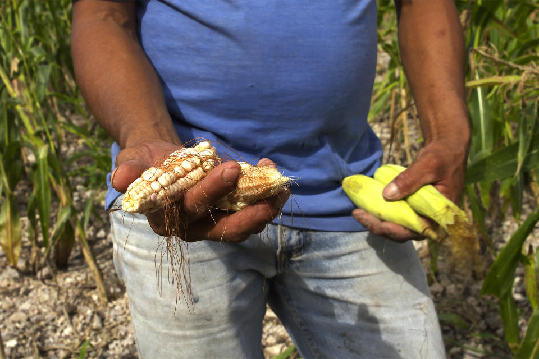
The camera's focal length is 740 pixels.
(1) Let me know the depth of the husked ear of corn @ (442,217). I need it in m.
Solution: The husked ear of corn @ (442,217) sits about 0.847 metres away.
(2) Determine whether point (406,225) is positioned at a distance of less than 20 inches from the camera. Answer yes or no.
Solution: No.
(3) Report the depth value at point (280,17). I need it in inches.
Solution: 31.2 inches, roughly.
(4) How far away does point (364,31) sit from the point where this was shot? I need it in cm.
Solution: Somewhere near 84.6 centimetres.
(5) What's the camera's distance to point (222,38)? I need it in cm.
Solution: Point (222,38) sits about 79.1 centimetres away.
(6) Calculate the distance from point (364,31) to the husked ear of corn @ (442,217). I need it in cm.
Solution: They're about 23.1 centimetres apart.
